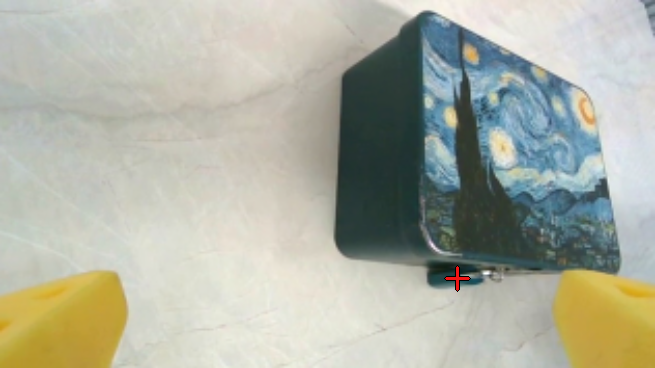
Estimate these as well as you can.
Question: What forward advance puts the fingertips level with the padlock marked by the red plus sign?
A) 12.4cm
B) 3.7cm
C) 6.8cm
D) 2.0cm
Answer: A)

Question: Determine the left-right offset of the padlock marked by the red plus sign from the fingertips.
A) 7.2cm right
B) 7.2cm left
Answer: A)

